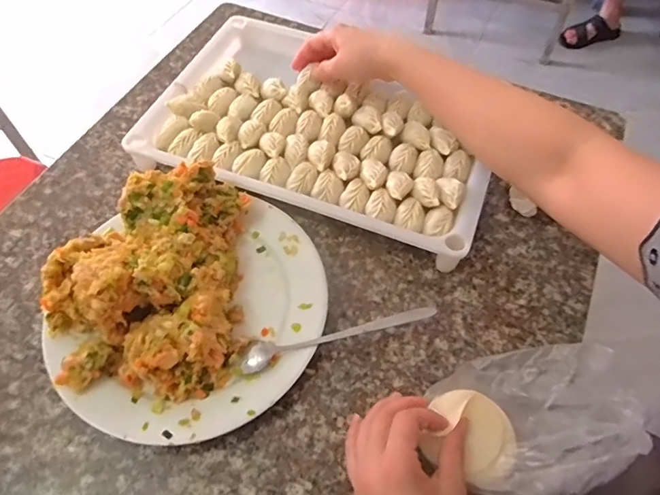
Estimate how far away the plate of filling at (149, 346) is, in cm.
42.2
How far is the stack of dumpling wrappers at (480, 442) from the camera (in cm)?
36.6
